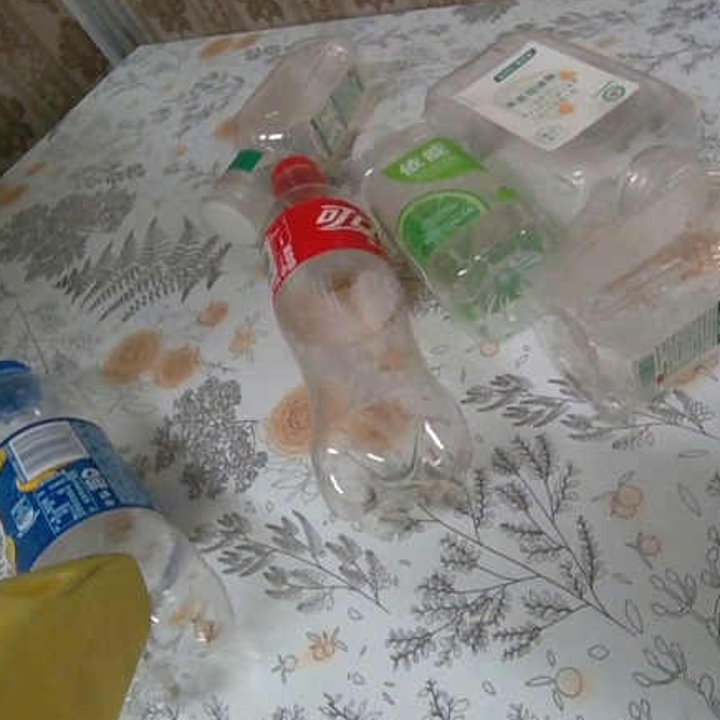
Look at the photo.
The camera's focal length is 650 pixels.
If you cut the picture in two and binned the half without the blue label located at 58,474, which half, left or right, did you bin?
Right.
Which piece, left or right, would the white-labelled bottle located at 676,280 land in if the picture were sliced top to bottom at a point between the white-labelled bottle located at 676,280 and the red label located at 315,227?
Right.
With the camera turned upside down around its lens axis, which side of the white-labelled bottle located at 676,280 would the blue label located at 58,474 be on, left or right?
Right.
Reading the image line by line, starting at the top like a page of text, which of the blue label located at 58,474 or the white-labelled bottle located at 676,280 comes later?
The blue label.
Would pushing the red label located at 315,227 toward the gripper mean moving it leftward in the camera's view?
No.
